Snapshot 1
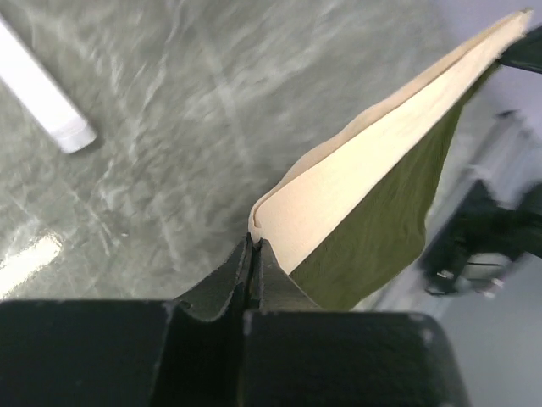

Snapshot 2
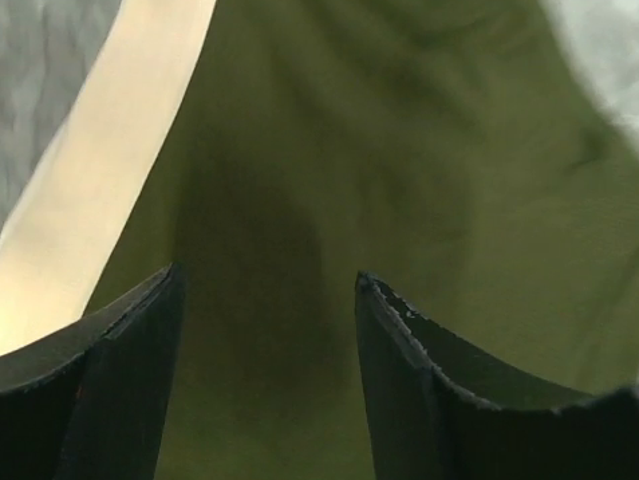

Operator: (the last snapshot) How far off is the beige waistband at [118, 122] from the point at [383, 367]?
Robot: About 14.1cm
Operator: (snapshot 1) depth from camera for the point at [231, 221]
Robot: About 34.7cm
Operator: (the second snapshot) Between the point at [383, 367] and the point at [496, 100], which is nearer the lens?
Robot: The point at [383, 367]
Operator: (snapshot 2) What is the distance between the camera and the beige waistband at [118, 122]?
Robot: About 19.3cm
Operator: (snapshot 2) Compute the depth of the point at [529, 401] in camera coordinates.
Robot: About 6.5cm
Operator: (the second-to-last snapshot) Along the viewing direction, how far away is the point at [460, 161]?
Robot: About 52.7cm
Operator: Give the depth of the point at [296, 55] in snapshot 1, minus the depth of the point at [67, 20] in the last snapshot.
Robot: 21.7cm
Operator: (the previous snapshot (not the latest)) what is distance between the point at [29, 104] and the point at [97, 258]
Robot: About 13.7cm
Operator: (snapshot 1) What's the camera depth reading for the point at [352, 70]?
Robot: About 45.0cm
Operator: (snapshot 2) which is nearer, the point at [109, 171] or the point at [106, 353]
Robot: The point at [106, 353]
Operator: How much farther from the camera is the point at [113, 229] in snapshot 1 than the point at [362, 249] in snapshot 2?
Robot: 9.9cm
